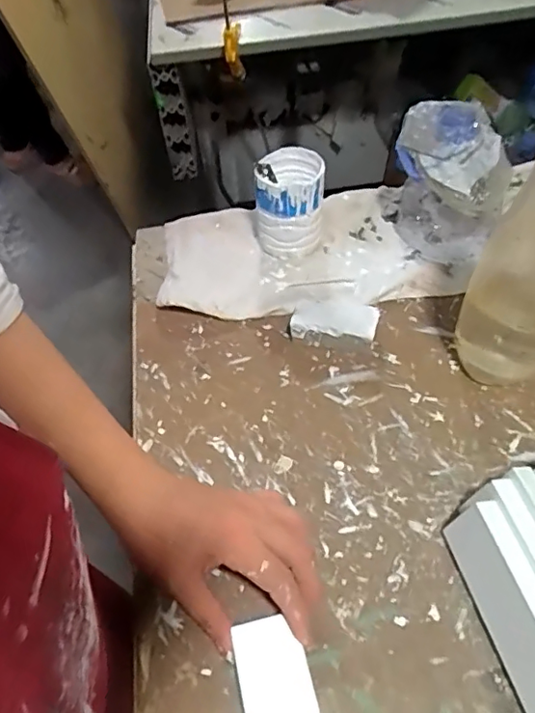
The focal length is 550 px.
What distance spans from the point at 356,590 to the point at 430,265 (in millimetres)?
315

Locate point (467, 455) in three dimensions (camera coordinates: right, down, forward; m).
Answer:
(0.147, 0.073, 0.411)

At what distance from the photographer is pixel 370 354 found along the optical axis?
475 mm

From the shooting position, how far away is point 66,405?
36.1cm

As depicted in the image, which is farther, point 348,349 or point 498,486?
point 348,349

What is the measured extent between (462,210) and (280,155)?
178mm

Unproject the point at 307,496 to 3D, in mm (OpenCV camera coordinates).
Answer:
(28, 101, 401)

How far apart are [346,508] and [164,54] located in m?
0.98

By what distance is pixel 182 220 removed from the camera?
0.62 metres

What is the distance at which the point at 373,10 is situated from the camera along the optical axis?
3.508 ft

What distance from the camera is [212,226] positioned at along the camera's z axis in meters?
0.61

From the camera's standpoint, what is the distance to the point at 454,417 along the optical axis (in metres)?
0.43

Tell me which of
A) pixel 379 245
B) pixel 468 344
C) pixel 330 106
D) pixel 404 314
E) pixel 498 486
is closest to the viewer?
pixel 498 486

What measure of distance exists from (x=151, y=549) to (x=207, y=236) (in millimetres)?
361

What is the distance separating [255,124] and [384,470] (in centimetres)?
126.3

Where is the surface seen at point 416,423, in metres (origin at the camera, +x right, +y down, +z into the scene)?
(0.116, 0.052, 0.433)

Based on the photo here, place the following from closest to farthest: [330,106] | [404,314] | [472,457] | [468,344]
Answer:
[472,457] → [468,344] → [404,314] → [330,106]

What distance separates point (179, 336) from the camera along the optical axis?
509mm

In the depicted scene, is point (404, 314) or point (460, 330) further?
point (404, 314)

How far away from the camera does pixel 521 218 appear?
0.38 metres

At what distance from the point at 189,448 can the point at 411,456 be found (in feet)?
0.56

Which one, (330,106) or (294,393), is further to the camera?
(330,106)

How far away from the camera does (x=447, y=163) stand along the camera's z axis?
48.1cm
